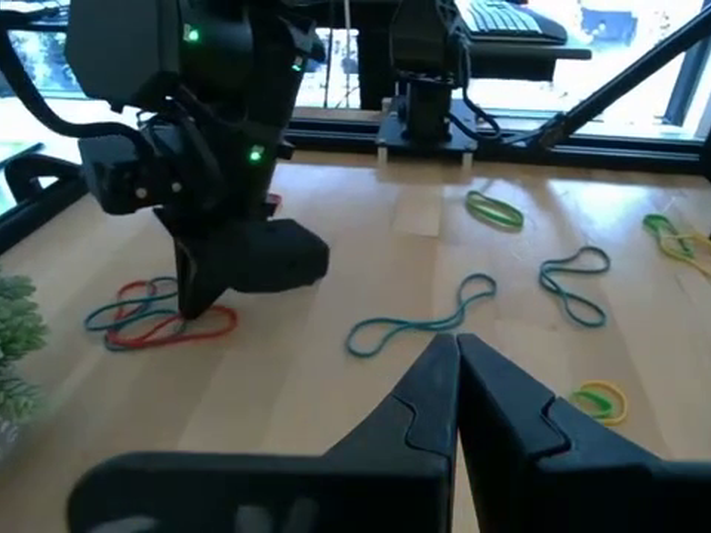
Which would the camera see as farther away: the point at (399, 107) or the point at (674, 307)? The point at (399, 107)
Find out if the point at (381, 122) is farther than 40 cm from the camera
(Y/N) Y
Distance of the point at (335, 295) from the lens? 39.0 cm
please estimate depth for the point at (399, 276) 41.0 cm
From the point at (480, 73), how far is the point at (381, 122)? 33.5 cm
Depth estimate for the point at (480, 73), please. 88.9 cm
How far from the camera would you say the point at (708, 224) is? 46.9 cm
